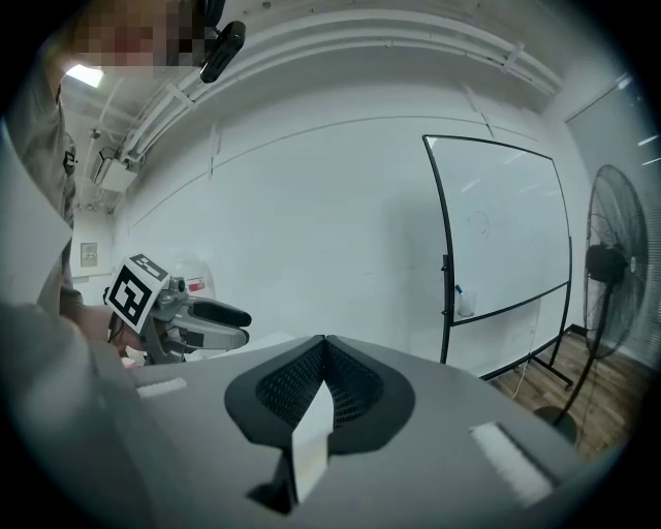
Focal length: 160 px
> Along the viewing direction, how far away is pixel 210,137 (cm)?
113.5
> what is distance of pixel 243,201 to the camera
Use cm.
105.7
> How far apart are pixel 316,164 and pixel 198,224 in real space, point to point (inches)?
45.4
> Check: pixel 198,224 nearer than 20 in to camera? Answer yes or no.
no
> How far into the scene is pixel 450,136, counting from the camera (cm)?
51.6
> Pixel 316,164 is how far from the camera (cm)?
94.8
